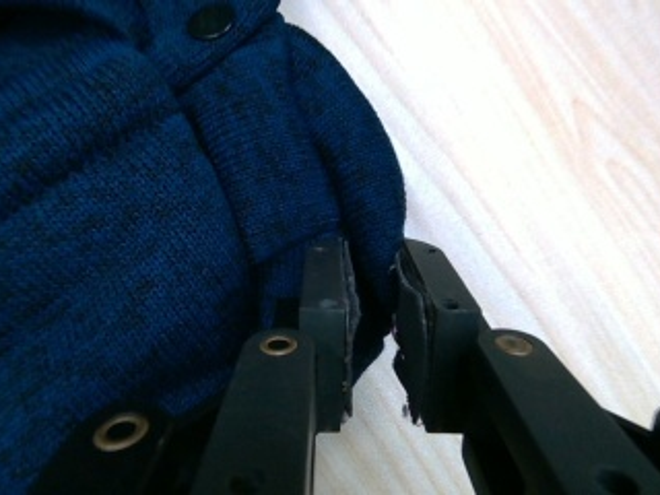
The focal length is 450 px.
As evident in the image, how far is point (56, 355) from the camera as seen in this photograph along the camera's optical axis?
3.81 inches

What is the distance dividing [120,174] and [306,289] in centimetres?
5.3

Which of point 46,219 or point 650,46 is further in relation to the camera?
point 650,46

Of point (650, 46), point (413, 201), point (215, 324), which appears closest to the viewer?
point (215, 324)

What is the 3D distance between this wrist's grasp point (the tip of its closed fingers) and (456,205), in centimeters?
5.6

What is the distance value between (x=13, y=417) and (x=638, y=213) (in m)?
0.204

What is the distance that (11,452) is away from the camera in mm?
93

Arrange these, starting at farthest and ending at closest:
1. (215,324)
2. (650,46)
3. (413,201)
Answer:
(650,46), (413,201), (215,324)

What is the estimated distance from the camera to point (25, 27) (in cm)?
10.8

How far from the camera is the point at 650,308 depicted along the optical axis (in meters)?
0.162

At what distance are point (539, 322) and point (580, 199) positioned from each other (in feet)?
0.161

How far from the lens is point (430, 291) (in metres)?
0.080

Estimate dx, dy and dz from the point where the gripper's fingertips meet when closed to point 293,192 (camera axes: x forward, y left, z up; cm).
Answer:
(-1.9, 1.7, 1.8)

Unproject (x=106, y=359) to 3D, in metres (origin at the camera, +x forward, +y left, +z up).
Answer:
(0.087, 0.043, -0.022)

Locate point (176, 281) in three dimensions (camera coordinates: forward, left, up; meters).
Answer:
(0.102, 0.035, -0.008)

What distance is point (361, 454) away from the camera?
133 mm

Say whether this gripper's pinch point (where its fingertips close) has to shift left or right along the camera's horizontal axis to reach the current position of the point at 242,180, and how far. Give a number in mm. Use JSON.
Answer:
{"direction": "left", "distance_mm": 27}

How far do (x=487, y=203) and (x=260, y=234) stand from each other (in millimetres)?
94

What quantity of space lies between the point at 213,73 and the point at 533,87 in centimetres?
12.3

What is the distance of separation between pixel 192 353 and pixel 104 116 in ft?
0.182

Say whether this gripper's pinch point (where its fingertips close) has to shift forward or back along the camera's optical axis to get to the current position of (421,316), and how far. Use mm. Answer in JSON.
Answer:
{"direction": "back", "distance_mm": 33}

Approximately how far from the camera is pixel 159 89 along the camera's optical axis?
0.103 m

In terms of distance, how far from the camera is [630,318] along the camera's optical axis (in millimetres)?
160

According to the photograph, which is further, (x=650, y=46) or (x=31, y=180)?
(x=650, y=46)

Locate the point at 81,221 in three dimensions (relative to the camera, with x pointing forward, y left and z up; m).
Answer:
(0.098, 0.054, 0.006)

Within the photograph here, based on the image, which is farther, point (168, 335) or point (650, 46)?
point (650, 46)

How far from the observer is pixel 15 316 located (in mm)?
96
